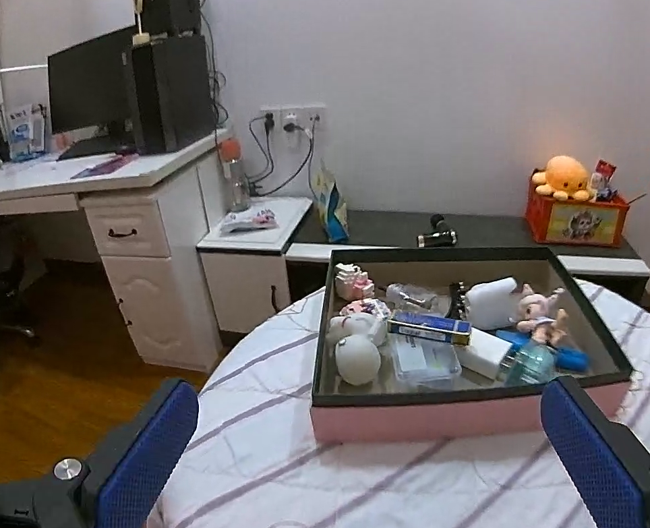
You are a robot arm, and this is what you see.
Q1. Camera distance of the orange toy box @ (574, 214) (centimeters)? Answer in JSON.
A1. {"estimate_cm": 114.5}

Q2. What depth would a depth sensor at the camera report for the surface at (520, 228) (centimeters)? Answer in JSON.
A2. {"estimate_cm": 131.9}

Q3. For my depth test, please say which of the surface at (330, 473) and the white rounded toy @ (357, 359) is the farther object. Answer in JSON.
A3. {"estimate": "white rounded toy @ (357, 359)"}

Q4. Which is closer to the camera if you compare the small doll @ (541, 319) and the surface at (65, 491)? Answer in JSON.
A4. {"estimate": "surface at (65, 491)"}

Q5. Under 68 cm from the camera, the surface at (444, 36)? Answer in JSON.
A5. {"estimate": false}

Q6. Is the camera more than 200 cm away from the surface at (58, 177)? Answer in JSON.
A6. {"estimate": false}

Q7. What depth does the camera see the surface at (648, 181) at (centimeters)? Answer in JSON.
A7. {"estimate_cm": 120.7}

